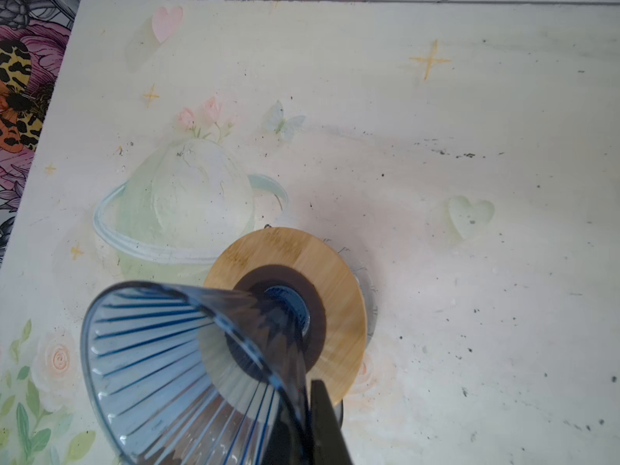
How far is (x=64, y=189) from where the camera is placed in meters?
0.368

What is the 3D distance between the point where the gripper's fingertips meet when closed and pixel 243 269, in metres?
0.075

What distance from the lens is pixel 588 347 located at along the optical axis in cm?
18.6

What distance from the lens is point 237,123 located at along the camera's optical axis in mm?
298

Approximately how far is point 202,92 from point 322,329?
30.8 cm

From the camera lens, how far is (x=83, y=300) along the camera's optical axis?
0.330 meters

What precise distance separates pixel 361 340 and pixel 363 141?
0.184 metres

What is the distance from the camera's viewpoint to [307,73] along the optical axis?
0.281 meters

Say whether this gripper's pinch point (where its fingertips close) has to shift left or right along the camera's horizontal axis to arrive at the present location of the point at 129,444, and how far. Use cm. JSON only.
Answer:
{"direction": "left", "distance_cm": 7.1}

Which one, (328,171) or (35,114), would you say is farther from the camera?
(35,114)

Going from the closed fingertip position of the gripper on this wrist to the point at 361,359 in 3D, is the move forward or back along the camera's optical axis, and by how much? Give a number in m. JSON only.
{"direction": "forward", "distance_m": 0.034}

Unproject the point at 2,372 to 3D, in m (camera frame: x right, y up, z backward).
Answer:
(-0.446, -0.190, -0.357)

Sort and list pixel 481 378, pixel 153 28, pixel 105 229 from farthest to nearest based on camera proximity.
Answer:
pixel 153 28, pixel 105 229, pixel 481 378

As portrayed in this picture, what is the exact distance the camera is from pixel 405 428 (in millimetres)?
209

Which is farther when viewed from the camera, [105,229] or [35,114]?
[35,114]

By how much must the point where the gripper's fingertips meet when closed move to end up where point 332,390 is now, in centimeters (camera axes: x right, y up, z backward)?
(1.4, -1.8, -3.5)

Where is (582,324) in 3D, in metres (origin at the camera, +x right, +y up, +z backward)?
(0.197, -0.062, -0.189)

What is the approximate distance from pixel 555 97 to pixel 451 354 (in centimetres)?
20.7

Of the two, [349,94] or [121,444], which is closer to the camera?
[121,444]

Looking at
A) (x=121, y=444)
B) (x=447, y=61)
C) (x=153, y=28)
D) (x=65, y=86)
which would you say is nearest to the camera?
(x=121, y=444)

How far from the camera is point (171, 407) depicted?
113mm

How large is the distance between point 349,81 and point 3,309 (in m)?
0.566

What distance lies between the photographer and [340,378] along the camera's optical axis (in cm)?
12.6

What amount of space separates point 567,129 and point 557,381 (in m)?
0.178

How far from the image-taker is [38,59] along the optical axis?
1.408 ft

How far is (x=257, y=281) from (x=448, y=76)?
23.6 cm

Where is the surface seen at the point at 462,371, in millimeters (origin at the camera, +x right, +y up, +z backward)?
(121, -104, -204)
